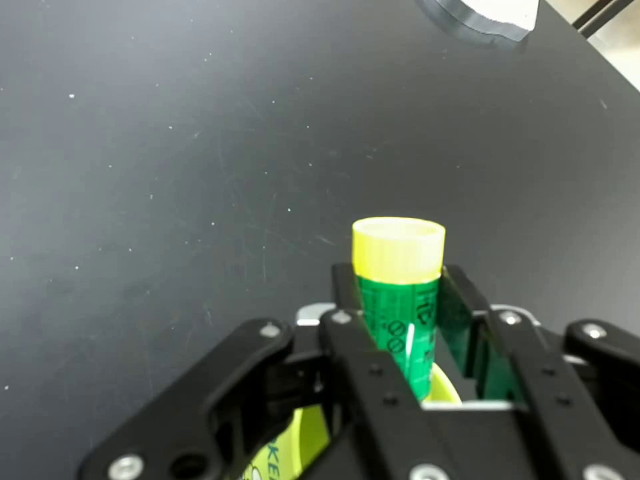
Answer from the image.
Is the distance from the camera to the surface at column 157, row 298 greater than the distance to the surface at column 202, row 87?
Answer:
No.
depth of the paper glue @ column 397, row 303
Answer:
Approximately 0.158 m.
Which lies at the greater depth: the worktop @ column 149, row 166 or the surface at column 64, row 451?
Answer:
The worktop @ column 149, row 166.
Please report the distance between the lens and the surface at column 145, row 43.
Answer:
Approximately 0.334 m.
